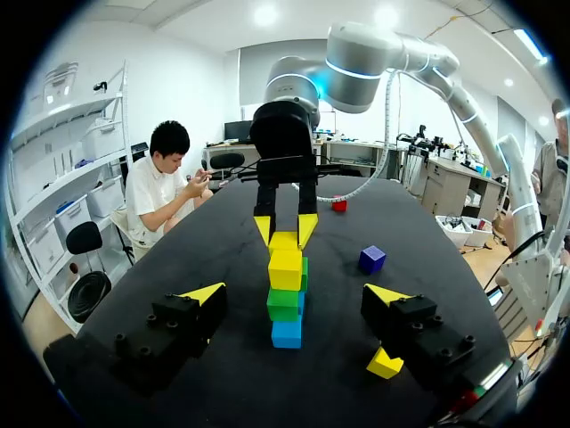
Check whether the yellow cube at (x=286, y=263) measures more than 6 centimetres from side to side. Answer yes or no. No.
